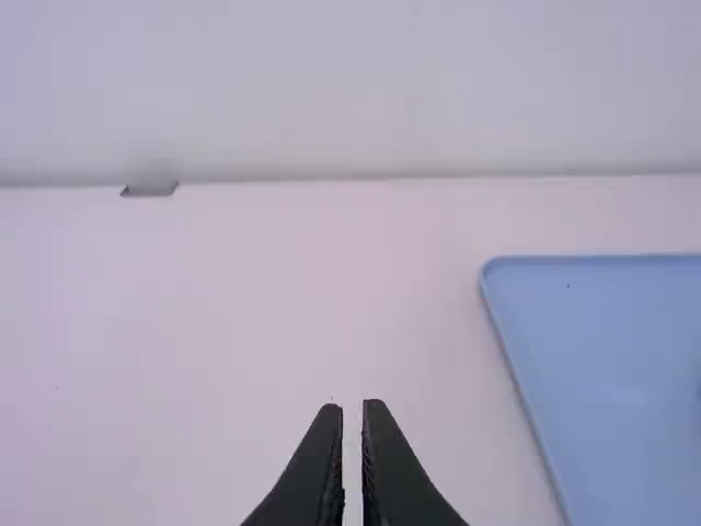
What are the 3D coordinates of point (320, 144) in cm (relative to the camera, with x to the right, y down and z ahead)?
(-4.0, -15.7, 54.5)

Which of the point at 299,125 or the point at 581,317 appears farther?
the point at 299,125

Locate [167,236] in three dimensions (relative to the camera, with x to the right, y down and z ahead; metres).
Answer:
(-0.196, -0.034, 0.454)

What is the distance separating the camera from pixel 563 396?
0.292m

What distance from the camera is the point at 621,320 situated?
0.347 m

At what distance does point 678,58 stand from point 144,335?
0.632 meters

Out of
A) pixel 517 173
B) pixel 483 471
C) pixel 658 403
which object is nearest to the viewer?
pixel 483 471

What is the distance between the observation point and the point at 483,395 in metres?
0.296

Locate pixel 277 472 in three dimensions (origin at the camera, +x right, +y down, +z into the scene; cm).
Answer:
(-1.1, 3.0, 6.3)

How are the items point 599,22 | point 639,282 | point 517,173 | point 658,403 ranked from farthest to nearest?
point 517,173 > point 599,22 > point 639,282 > point 658,403

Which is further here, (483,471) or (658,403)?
(658,403)

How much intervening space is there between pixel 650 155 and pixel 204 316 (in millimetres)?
582

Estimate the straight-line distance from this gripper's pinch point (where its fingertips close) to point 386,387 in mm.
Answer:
215

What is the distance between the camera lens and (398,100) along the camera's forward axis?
1.683 ft

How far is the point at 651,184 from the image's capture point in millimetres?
531

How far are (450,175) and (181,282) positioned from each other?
1.192 ft

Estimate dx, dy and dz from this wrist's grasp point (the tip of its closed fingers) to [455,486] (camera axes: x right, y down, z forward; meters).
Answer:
(0.059, 0.091, 0.152)

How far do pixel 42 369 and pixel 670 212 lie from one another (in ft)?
2.061

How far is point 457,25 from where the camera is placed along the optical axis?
0.465m

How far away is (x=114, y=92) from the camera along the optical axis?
0.504 m

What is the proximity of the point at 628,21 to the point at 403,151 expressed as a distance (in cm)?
27.8

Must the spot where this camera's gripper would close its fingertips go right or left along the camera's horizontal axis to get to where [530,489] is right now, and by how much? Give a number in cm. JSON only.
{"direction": "right", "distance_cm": 10.3}

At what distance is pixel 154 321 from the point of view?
0.355 m

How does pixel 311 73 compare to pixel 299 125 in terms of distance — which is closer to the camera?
pixel 311 73

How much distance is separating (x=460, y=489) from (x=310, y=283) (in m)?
0.211

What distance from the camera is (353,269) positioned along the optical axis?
0.407m

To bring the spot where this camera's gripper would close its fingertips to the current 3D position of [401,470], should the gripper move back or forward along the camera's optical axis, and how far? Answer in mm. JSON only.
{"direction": "back", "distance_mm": 31}
